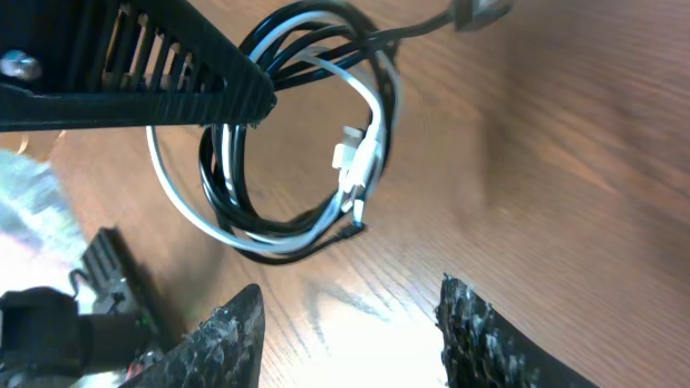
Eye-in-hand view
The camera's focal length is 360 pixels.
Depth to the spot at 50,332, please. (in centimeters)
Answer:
Approx. 33.7 cm.
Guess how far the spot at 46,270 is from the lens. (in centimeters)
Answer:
Approx. 88.2 cm.
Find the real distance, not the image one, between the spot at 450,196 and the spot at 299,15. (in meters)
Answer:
Approx. 0.225 m.
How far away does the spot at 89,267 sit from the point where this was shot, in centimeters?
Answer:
Approx. 52.9 cm.
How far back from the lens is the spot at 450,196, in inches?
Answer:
Approx. 12.6 in.
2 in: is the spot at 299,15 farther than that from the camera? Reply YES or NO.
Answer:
YES.
